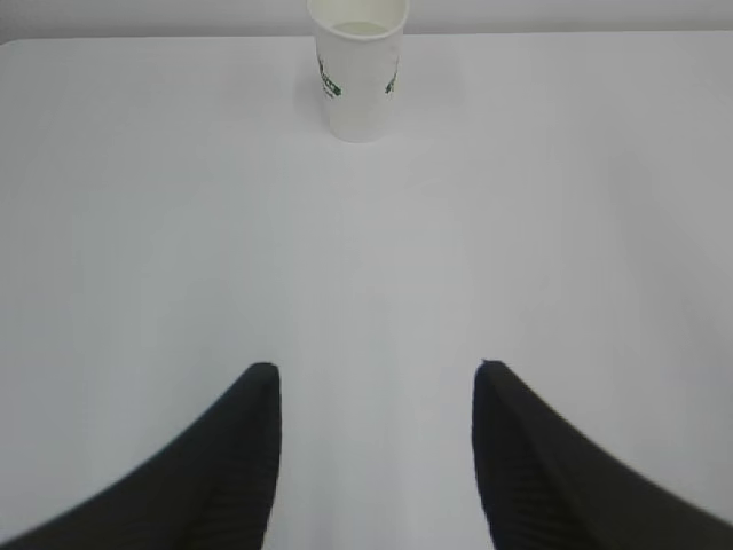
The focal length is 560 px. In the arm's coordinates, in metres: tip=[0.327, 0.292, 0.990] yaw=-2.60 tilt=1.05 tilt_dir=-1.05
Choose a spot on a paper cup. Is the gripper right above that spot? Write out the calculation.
Paper cup: pixel (360, 67)
Where the gripper would land: below the image
Offset right in the image: about -0.005 m
Offset up in the image: about 0.348 m
Image right, in the arm's axes = (cos(yaw), sin(yaw)) = (cos(-2.60), sin(-2.60)) = (-0.857, -0.516)
Image up, in the arm's axes = (-sin(yaw), cos(yaw)) = (0.516, -0.857)
Move = offset right * image right + offset up * image up = -0.005 * (-0.857, -0.516) + 0.348 * (0.516, -0.857) = (0.184, -0.296) m
Target = tip + move = (0.327, 0.292) + (0.184, -0.296) = (0.511, -0.004) m
Length of the move = sqrt(0.184^2 + (-0.296)^2) = 0.349 m
Lined up (within 0.02 m)? 0.349 >= 0.02, so no
